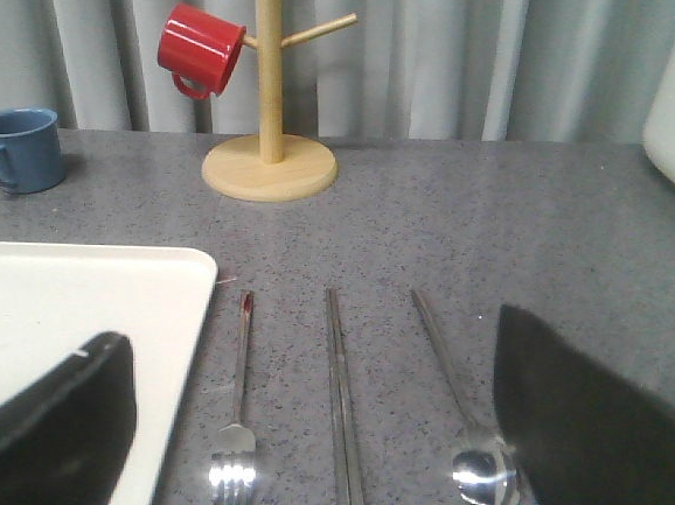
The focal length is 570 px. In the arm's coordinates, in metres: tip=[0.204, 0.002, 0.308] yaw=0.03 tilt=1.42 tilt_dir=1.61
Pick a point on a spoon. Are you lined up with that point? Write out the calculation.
Spoon: at (468, 419)
Going straight down, the gripper lands: below the image
Gap right in the image ≈ 0.084 m
Gap up in the image ≈ 0.160 m
Image right, in the arm's axes = (cos(yaw), sin(yaw)) = (cos(0.03), sin(0.03)) = (1.000, 0.030)
Image up, in the arm's axes = (-sin(yaw), cos(yaw)) = (-0.030, 1.000)
Move = gap right · image right + gap up · image up = 0.084 · (1.000, 0.030) + 0.160 · (-0.030, 1.000) = (0.079, 0.163) m
Target = tip + move = (0.204, 0.002) + (0.079, 0.163) = (0.283, 0.165) m
Length of the move = √(0.079² + 0.163²) = 0.181 m
Lined up (within 0.02 m)? 0.181 ≥ 0.02, so no
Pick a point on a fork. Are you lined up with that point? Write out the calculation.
Fork: at (238, 413)
Going straight down, the gripper lands: below the image
Gap right in the image ≈ -0.056 m
Gap up in the image ≈ 0.161 m
Image right, in the arm's axes = (cos(yaw), sin(yaw)) = (cos(0.03), sin(0.03)) = (1.000, 0.030)
Image up, in the arm's axes = (-sin(yaw), cos(yaw)) = (-0.030, 1.000)
Move = gap right · image right + gap up · image up = -0.056 · (1.000, 0.030) + 0.161 · (-0.030, 1.000) = (-0.061, 0.159) m
Target = tip + move = (0.204, 0.002) + (-0.061, 0.159) = (0.143, 0.161) m
Length of the move = √((-0.061)² + 0.159²) = 0.170 m
Lined up (within 0.02 m)? 0.170 ≥ 0.02, so no
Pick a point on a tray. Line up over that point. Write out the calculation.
Tray: at (67, 296)
Going straight down, the gripper lands: below the image
Gap right in the image ≈ -0.199 m
Gap up in the image ≈ 0.268 m
Image right, in the arm's axes = (cos(yaw), sin(yaw)) = (cos(0.03), sin(0.03)) = (1.000, 0.030)
Image up, in the arm's axes = (-sin(yaw), cos(yaw)) = (-0.030, 1.000)
Move = gap right · image right + gap up · image up = -0.199 · (1.000, 0.030) + 0.268 · (-0.030, 1.000) = (-0.207, 0.262) m
Target = tip + move = (0.204, 0.002) + (-0.207, 0.262) = (-0.003, 0.264) m
Length of the move = √((-0.207)² + 0.262²) = 0.334 m
Lined up already (within 0.02 m)? 0.334 ≥ 0.02, so no
